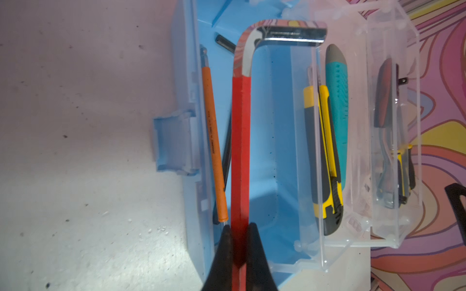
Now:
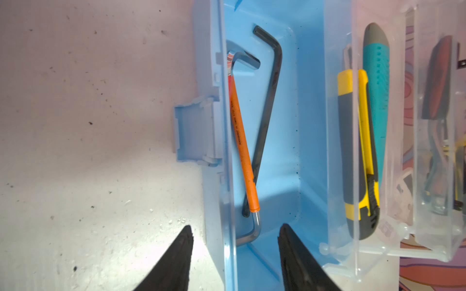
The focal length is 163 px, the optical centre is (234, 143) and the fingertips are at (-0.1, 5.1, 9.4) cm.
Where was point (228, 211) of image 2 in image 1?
[207, 218]
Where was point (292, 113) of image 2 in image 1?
[268, 121]
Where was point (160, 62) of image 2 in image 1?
[138, 75]
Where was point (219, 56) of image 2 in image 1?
[195, 75]
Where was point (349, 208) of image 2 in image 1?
[316, 208]
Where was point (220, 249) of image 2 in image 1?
[200, 253]
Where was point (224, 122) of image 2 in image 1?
[200, 136]
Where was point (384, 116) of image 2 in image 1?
[344, 125]
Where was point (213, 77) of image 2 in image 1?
[189, 94]
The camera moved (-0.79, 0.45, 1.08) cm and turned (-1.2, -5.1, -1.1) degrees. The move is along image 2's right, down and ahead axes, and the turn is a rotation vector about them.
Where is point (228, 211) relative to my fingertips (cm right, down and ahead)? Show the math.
Match in image 1: (207, 218)
Lens distortion: small, but non-square pixels can throw off triangulation
Depth by eye: about 10.1 cm
Right of the camera: about -0.3 cm
Down from the camera: about 4.0 cm
Offset = (right, down, depth) - fingertips = (-0.3, 4.0, 10.1) - (-0.1, 5.1, 9.4) = (-0.2, -1.1, 0.7) cm
Would the fingertips close on that exact spot? maybe
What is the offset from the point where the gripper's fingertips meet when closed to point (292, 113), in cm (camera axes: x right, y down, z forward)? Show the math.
Match in image 1: (268, 121)
Lens distortion: small
With the camera's turn undone = (268, 121) rotated by (1.2, 5.1, 1.1) degrees = (284, 118)
Shift in x = 284 - 292 = -8 px, too small to triangulate
Depth by eye: about 22.0 cm
Right of the camera: about 7.8 cm
Down from the camera: about -3.7 cm
Offset = (right, down, depth) - fingertips = (7.8, -3.7, 22.0) - (-0.1, 5.1, 9.4) = (7.9, -8.8, 12.6) cm
Would the fingertips close on that exact spot? no
